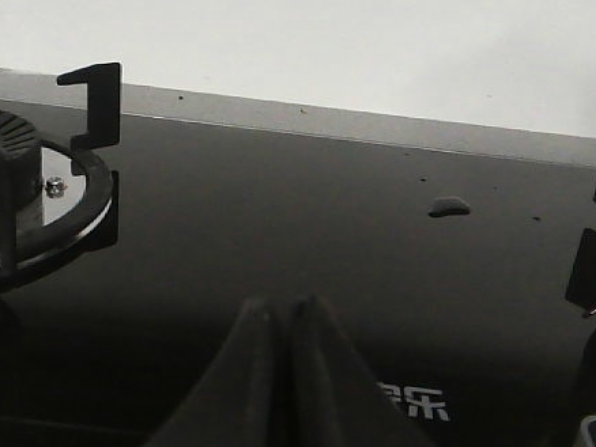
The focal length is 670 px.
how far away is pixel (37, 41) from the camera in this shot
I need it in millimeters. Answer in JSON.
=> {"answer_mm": 545}
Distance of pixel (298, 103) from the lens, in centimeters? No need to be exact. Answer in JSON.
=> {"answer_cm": 57}
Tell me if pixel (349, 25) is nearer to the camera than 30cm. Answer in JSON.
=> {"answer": false}
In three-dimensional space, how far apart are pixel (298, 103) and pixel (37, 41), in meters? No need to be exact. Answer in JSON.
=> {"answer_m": 0.22}
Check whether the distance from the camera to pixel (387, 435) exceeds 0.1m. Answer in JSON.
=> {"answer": false}
